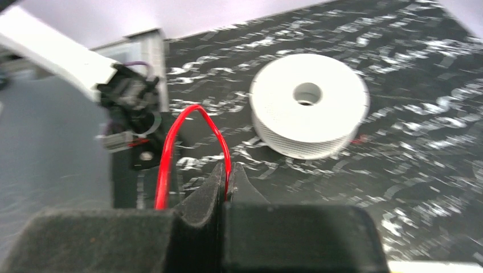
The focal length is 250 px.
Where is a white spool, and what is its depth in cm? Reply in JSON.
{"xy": [309, 98], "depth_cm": 48.7}
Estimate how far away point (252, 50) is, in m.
0.607
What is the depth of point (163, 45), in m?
0.657
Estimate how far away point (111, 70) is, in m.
0.398
